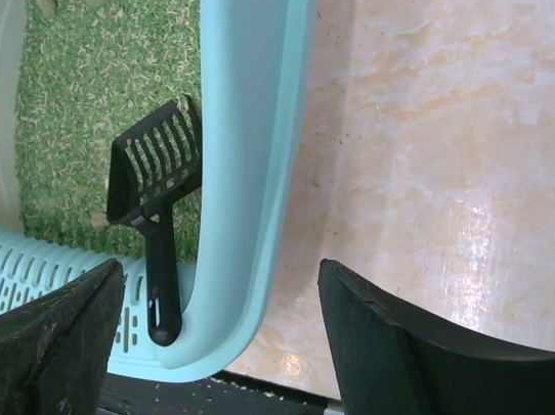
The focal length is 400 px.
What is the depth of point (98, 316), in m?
0.119
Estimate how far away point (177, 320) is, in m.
0.248
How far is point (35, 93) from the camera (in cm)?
41.6
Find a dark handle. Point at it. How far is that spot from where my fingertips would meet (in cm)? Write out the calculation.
Where the fingertips would meet: at (223, 265), depth: about 14.9 cm
Dark handle: at (164, 304), depth: about 25.3 cm
Forward = object depth - fingertip depth = 25.3 - 14.9 = 10.4 cm
Right of the fingertips: about -4.0 cm
Down from the fingertips: about 3.9 cm
Distance = sqrt(forward^2 + right^2 + down^2) = sqrt(10.4^2 + (-4.0)^2 + 3.9^2) = 11.8 cm
